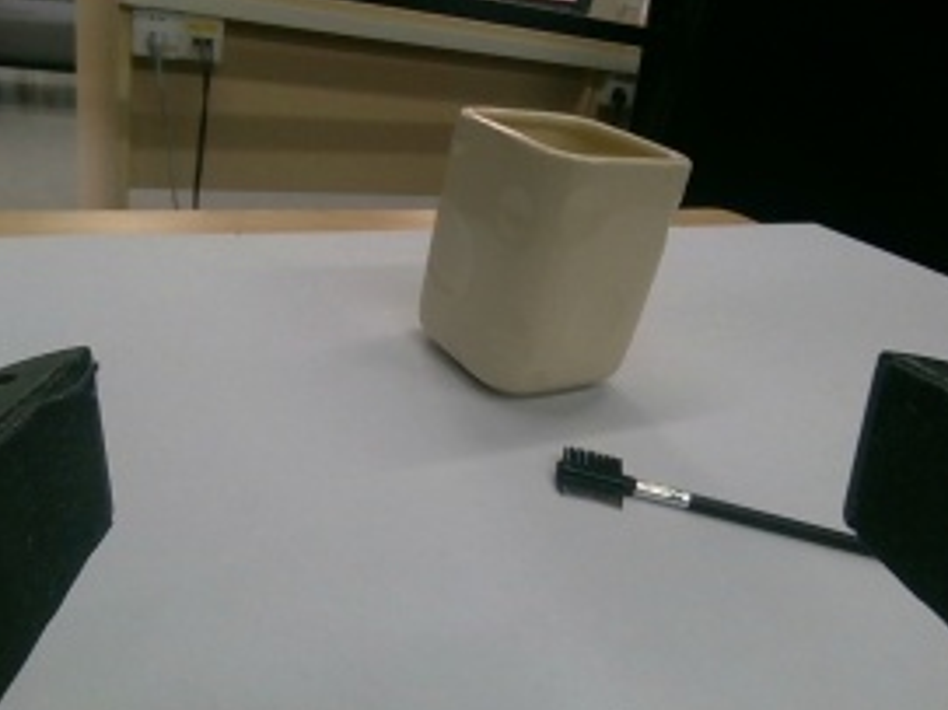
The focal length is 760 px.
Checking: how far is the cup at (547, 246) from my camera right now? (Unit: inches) About 11.6 in
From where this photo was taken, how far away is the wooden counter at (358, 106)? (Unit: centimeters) About 175.0 cm
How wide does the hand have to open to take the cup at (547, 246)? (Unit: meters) About 0.098 m
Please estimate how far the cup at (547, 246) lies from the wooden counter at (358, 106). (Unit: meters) About 1.566 m
